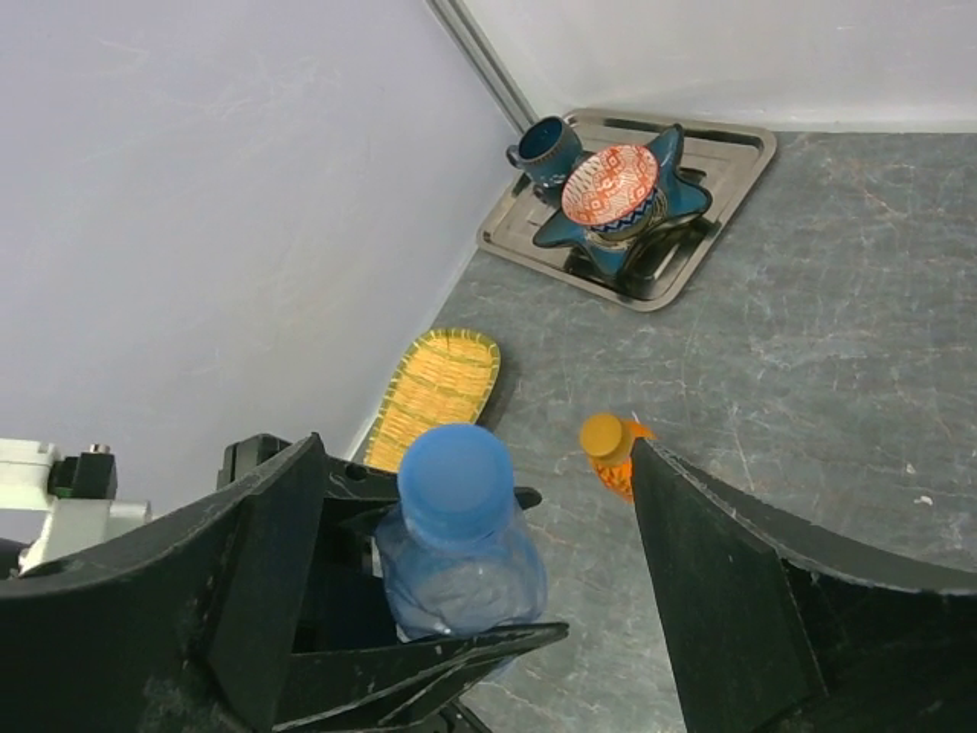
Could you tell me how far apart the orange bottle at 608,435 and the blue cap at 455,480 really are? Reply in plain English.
Best guess: 33.5 centimetres.
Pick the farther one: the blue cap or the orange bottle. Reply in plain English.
The more distant is the orange bottle.
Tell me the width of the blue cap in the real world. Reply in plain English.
About 3.3 centimetres.
